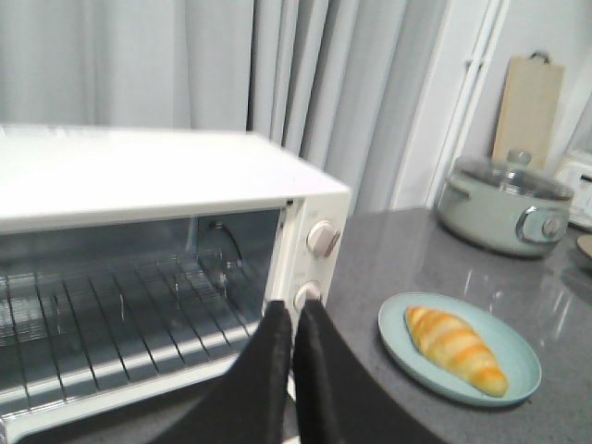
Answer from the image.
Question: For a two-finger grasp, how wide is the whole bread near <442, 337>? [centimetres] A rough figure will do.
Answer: The breadth of the whole bread near <442, 337> is about 6cm.

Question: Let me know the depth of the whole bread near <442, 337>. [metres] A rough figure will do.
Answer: The z-distance from the camera to the whole bread near <442, 337> is 0.56m.

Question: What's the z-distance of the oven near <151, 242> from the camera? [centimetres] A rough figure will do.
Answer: Seen from the camera, the oven near <151, 242> lies at a depth of 56cm.

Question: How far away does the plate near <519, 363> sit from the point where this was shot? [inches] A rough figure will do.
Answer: In camera coordinates, the plate near <519, 363> has a depth of 23in.

